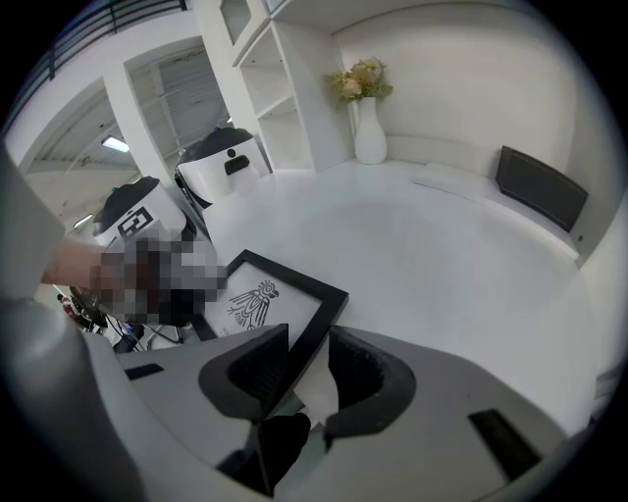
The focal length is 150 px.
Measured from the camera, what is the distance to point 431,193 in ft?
0.761

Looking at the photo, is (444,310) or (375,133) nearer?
(444,310)

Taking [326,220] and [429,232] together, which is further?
[326,220]

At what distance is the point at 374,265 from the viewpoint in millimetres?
160

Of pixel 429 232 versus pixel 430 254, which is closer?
pixel 430 254

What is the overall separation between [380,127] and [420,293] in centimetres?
47.6

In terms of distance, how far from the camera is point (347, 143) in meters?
0.475

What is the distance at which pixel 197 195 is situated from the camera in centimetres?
78.5

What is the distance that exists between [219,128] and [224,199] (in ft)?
1.817

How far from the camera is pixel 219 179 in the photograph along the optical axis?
0.739 m

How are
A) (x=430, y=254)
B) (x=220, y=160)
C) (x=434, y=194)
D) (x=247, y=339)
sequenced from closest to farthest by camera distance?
1. (x=247, y=339)
2. (x=430, y=254)
3. (x=434, y=194)
4. (x=220, y=160)

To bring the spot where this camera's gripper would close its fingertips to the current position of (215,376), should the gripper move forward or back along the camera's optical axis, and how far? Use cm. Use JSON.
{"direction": "back", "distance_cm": 6.6}

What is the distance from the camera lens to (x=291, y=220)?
0.891 feet

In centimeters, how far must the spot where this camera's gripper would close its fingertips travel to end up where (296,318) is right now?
2.1

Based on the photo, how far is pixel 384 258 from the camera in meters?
0.163

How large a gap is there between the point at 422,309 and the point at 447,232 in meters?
0.125

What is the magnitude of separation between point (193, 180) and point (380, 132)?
3.254ft

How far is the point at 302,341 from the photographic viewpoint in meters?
0.116

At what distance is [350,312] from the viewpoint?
0.131 meters

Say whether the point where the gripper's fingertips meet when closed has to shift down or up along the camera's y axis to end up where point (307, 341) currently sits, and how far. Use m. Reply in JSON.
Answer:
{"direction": "down", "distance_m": 0.023}

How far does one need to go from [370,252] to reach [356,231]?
0.044 metres

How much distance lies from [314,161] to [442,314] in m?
0.484

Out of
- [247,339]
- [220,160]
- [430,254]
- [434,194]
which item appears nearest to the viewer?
[247,339]

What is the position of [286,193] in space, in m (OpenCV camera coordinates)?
(-0.067, -0.157, 0.378)

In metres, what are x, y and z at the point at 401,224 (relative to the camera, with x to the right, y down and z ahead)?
(0.132, -0.041, 0.194)

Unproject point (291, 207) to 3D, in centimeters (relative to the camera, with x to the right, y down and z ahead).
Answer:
(-4.1, -9.7, 31.0)

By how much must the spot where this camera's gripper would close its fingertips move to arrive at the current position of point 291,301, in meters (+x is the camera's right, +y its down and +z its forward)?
(-0.011, -0.006, 0.029)
